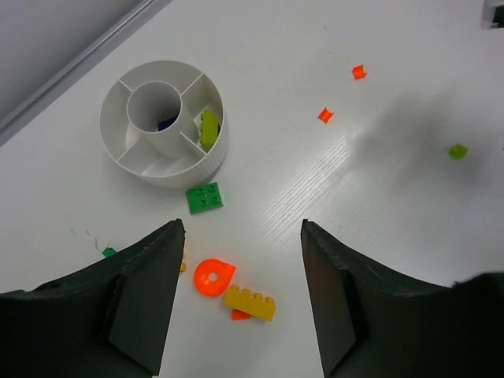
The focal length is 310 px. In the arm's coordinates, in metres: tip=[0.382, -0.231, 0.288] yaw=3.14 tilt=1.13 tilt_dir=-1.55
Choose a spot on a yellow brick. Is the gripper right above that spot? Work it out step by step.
Yellow brick: at (240, 299)
Going straight down, the gripper lands at: (257, 255)
Gap right in the image ≈ -0.021 m
Gap up in the image ≈ -0.054 m
Image right, in the arm's axes = (cos(yaw), sin(yaw)) = (cos(3.14), sin(3.14)) = (-1.000, 0.002)
Image up, in the arm's axes = (-sin(yaw), cos(yaw)) = (-0.002, -1.000)
Move = gap right × image right + gap up × image up = -0.021 × (-1.000, 0.002) + (-0.054) × (-0.002, -1.000) = (0.021, 0.054) m
Target = tip + move = (0.382, -0.231) + (0.021, 0.054) = (0.403, -0.177) m
Distance to move = √(0.021² + 0.054²) = 0.058 m
Lined up (within 0.02 m)? 0.058 ≥ 0.02, so no
